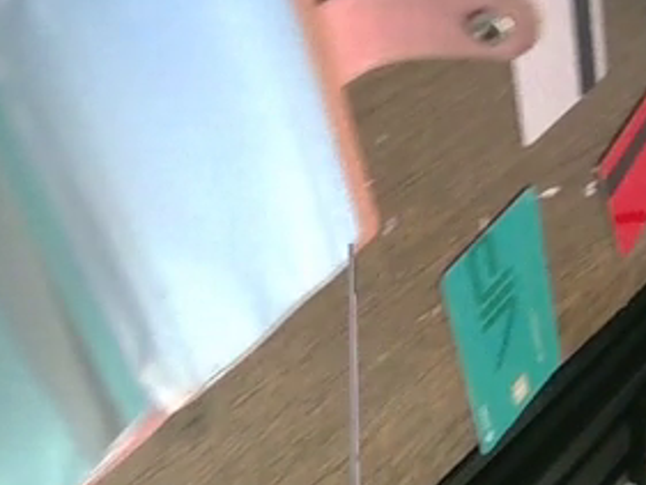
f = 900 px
What's the camera's distance to the spot at pixel (463, 233)? Answer in a sentence. -> The z-distance from the camera to the spot at pixel (463, 233) is 285 mm.
Depth of the spot at pixel (523, 352) from the viewer? Answer in a sentence. -> Measured from the camera, the spot at pixel (523, 352) is 329 mm away.
Where along the depth axis is the spot at pixel (224, 297), counting from the camera? Answer in a sentence. -> The spot at pixel (224, 297) appears at a camera distance of 201 mm.
